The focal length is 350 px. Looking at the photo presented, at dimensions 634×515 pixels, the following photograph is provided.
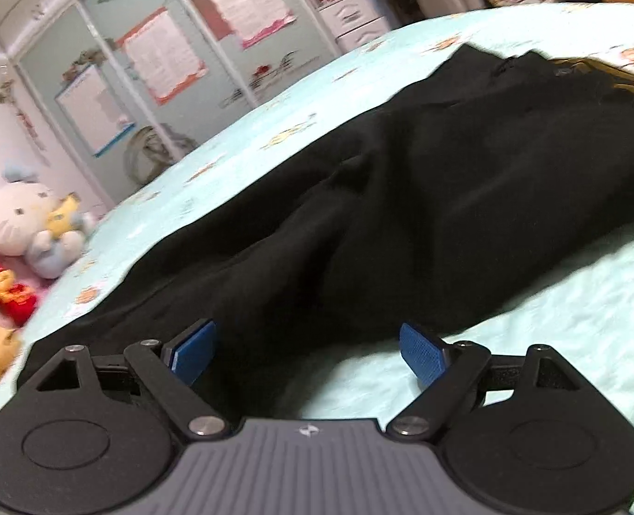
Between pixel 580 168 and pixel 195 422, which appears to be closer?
pixel 195 422

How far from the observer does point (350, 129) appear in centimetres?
28.3

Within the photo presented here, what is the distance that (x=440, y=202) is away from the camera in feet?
0.68

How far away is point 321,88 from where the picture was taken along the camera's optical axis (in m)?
0.98

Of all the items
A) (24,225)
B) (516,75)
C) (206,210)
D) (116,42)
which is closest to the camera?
(516,75)

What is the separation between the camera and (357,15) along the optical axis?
2.05 m

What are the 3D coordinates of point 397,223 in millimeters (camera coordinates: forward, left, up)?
(204, -48, 20)

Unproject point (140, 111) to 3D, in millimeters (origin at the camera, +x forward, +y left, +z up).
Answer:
(2164, 1315, 1074)

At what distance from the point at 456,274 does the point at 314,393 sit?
106mm

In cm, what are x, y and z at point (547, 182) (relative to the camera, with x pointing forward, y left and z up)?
(16.4, -13.4, 4.2)

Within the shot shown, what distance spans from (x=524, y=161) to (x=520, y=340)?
116mm

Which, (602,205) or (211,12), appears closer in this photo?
(602,205)

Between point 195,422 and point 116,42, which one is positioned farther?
point 116,42

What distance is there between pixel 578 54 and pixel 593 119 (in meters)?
0.32

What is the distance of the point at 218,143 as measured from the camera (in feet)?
4.11

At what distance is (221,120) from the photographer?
7.669 ft

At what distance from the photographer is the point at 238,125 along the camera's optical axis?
4.453 ft

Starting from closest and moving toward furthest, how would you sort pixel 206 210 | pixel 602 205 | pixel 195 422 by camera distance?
pixel 195 422 < pixel 602 205 < pixel 206 210

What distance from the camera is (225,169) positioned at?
0.80 metres

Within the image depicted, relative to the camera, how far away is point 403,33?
1192 mm

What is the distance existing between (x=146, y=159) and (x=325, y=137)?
2.51 metres

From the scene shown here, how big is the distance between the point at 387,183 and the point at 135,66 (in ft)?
8.58

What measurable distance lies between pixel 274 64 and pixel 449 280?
246.7cm
